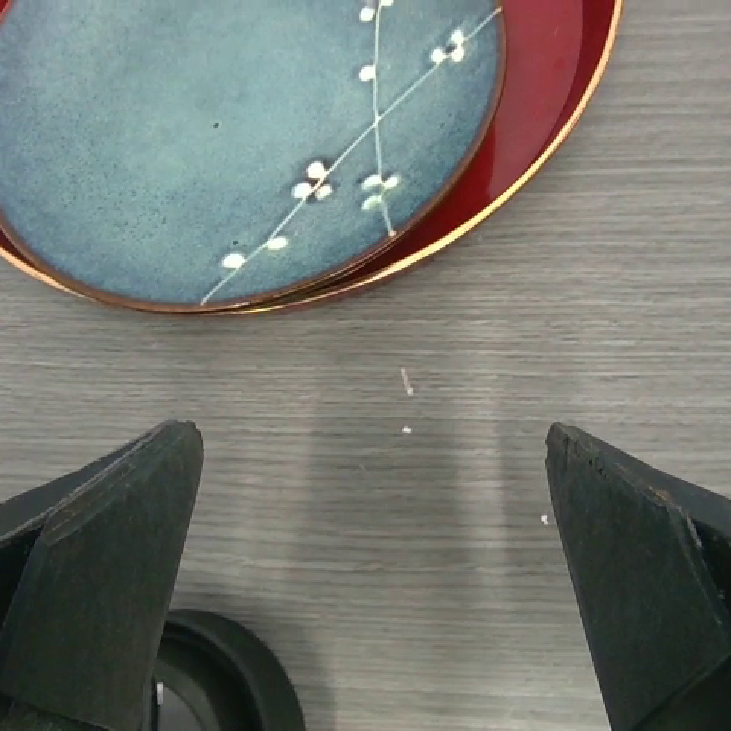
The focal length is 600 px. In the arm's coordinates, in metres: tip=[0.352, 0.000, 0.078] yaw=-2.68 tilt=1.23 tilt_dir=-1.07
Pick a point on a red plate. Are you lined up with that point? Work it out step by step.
Red plate: pixel (559, 38)
Where the gripper would land, going straight down: (396, 482)
Error right in the image ≈ 0.072 m
Error up in the image ≈ 0.178 m
Image right, in the arm's axes = (cos(yaw), sin(yaw)) = (cos(-2.68), sin(-2.68)) = (-0.895, -0.445)
Image up, in the arm's axes = (-sin(yaw), cos(yaw)) = (0.445, -0.895)
Move = error right × image right + error up × image up = 0.072 × (-0.895, -0.445) + 0.178 × (0.445, -0.895) = (0.015, -0.191) m
Goal = tip + move = (0.352, 0.000) + (0.015, -0.191) = (0.367, -0.191) m
Length of the move = √(0.015² + (-0.191)²) = 0.192 m
Lined up (within 0.02 m)? 0.192 ≥ 0.02, so no
